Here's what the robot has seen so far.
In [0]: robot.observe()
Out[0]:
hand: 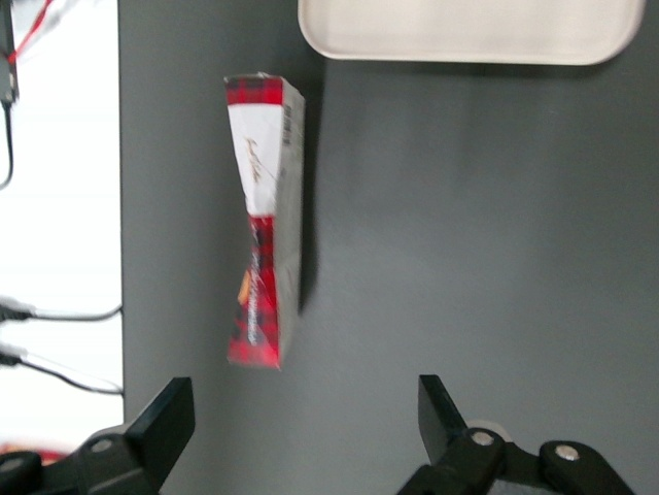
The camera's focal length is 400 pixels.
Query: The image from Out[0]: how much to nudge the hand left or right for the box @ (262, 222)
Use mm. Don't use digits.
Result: thirty-five millimetres to the left
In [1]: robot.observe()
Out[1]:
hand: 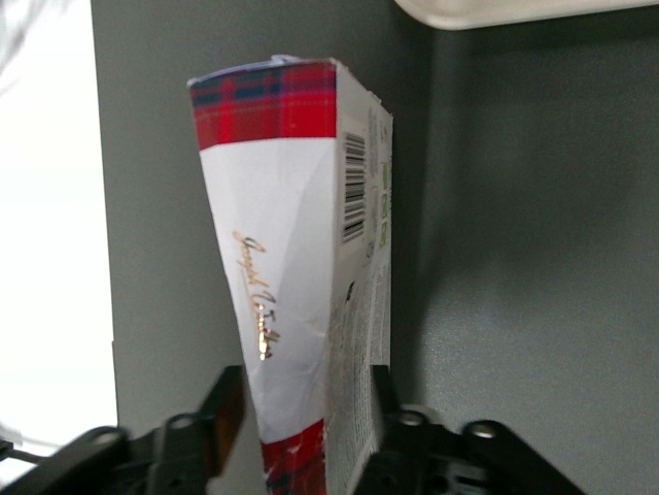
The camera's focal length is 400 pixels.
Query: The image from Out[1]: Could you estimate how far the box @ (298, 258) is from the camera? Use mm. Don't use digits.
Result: ninety-five millimetres
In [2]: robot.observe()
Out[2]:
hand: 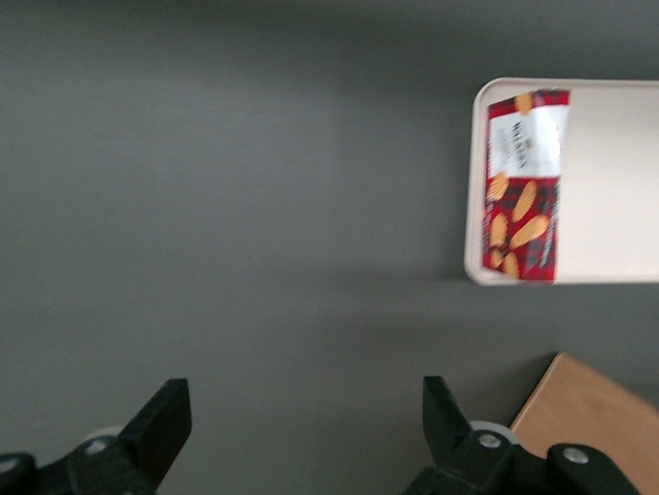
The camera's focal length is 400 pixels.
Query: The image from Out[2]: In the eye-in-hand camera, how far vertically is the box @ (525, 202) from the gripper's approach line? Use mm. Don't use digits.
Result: sixty millimetres up
